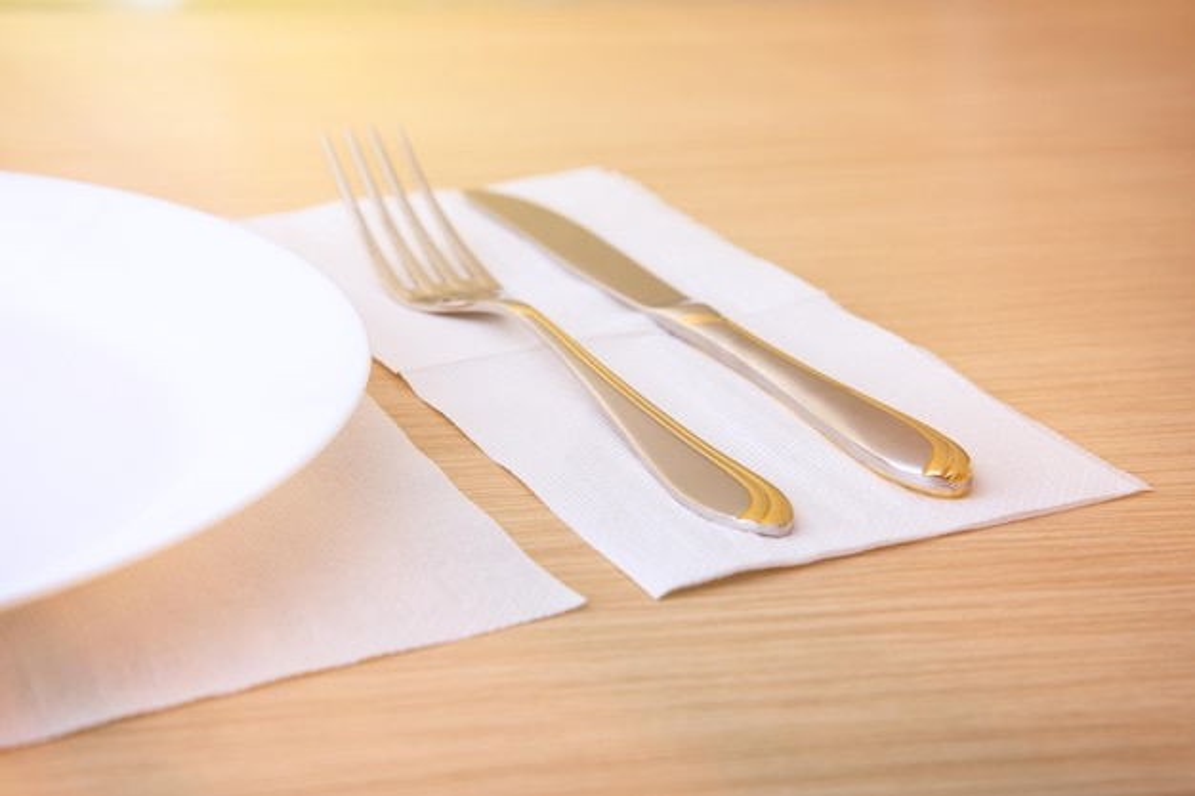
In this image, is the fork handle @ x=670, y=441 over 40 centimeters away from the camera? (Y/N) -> Y.
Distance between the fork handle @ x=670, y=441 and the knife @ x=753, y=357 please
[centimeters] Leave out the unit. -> 5.7
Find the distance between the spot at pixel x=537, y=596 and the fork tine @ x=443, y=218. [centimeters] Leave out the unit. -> 21.8
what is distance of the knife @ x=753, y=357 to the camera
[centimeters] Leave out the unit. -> 65.2
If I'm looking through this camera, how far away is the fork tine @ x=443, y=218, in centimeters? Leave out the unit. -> 74.5
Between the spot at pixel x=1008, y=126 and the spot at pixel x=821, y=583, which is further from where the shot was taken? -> spot at pixel x=1008, y=126
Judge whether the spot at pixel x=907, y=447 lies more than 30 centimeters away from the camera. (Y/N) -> Y.
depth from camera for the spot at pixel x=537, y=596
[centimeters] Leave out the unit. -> 55.3
